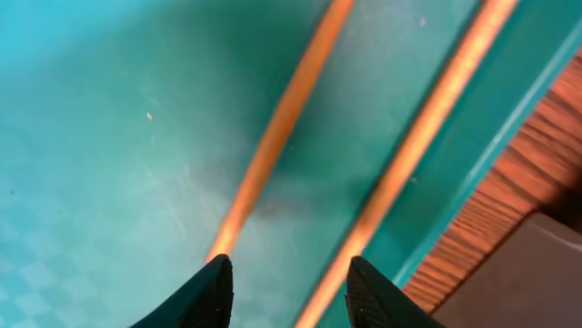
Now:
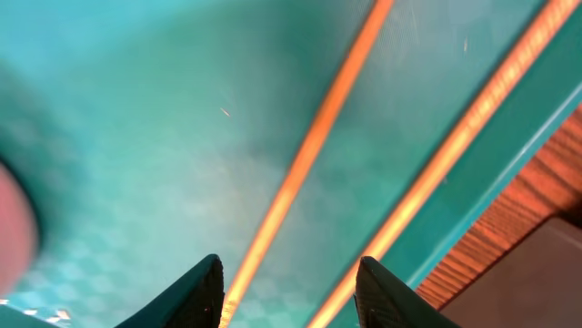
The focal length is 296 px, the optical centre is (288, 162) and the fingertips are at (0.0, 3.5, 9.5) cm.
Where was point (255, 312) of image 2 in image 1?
out of view
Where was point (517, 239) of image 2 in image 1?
[498, 239]
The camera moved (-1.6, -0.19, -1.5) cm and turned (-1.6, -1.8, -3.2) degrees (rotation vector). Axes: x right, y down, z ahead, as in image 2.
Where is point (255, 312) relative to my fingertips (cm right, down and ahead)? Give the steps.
Same point in image 1: out of view, so can't triangulate
Depth by eye: about 16.3 cm
Right of the camera = (x - centre x) * depth / focal length = (255 - 288) * 16.3 / 296 = -1.8 cm
Down from the camera = (y - centre y) * depth / focal length = (312 - 162) * 16.3 / 296 = 8.3 cm
Offset = (right, down, depth) - fingertips = (-1.8, 8.3, 16.3) - (0.0, 3.5, 9.5) = (-1.8, 4.8, 6.8) cm
If I closed now, would that point be between the fingertips? no
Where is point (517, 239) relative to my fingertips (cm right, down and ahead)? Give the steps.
Same point in image 1: (498, 239)
Lens distortion: small, but the shift is too small to rely on once the turn is undone
Depth by eye: about 13.5 cm
Right of the camera: about 10.6 cm
Down from the camera: about 3.5 cm
Offset = (right, down, depth) - fingertips = (10.6, 3.5, 13.5) - (0.0, 3.5, 9.5) = (10.6, 0.0, 4.0) cm
If I closed now, would that point be between the fingertips? no
